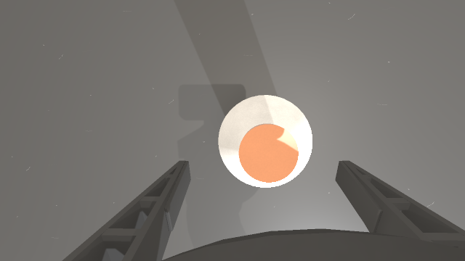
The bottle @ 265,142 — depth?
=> 10.6 cm.
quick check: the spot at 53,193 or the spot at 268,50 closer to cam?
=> The spot at 268,50 is in front.
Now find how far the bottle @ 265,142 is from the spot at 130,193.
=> They're about 26.3 cm apart.
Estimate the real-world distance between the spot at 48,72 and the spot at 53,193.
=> They're about 17.8 cm apart.
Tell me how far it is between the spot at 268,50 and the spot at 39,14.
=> Close to 32.6 cm.
